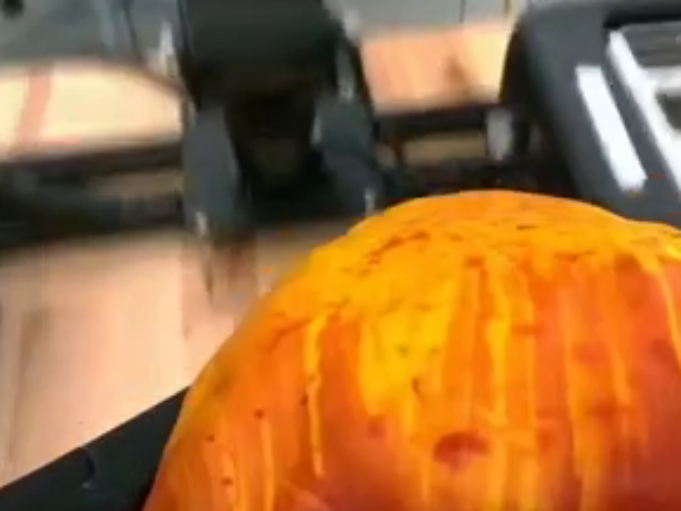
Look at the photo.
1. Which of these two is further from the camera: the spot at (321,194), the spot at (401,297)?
The spot at (321,194).
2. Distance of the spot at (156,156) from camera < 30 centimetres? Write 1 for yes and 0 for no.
0
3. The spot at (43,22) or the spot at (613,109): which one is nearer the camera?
The spot at (613,109).
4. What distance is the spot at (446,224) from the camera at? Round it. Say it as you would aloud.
Eight centimetres.
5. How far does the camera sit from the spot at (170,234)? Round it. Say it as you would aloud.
Fifty-two centimetres.
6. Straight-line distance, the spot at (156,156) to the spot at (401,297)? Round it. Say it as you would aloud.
Forty-nine centimetres.
